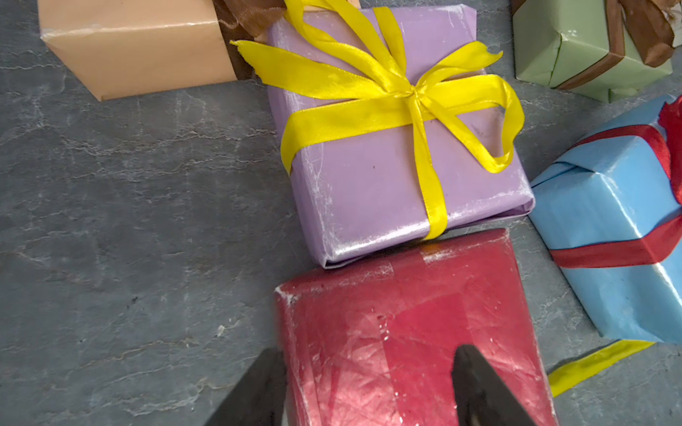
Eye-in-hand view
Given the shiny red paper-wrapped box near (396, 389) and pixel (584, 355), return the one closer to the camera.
the shiny red paper-wrapped box near (396, 389)
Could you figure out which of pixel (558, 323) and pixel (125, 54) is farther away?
pixel (558, 323)
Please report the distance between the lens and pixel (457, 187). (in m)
0.179 metres
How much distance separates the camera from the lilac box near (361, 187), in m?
0.167 metres
